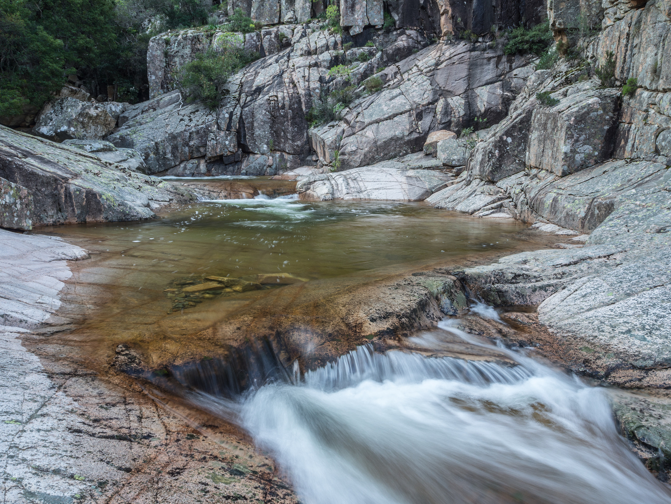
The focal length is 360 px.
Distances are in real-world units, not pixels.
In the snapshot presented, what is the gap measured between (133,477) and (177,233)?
22.0 ft

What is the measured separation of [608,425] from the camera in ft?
8.99

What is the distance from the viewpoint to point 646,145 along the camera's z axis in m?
6.94

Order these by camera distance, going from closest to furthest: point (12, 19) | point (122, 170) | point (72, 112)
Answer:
1. point (122, 170)
2. point (12, 19)
3. point (72, 112)

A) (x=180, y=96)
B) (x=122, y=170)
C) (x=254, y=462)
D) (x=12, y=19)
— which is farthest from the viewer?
(x=180, y=96)

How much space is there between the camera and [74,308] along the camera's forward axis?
3.63 meters

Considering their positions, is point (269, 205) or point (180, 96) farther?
point (180, 96)

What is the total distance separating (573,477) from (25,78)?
24.4 metres

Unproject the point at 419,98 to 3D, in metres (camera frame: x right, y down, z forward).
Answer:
(4.15, -7.55, 17.95)

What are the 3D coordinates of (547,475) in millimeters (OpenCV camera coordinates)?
(1469, 1553, 2513)

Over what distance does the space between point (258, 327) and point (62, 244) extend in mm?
4282

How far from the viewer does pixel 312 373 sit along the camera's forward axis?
3.25 meters

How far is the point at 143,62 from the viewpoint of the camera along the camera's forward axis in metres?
28.1

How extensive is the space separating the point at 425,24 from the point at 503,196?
51.2 ft

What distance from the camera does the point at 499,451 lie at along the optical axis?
2693mm

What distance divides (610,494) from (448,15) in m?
22.2

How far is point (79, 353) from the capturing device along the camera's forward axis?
9.16 ft

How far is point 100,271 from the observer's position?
4872 millimetres

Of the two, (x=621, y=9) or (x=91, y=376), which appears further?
(x=621, y=9)

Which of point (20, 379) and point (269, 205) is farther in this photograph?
point (269, 205)

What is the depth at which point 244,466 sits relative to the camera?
6.96ft

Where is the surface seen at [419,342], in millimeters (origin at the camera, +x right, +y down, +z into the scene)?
(842, 900, 3618)

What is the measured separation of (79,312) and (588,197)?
335 inches
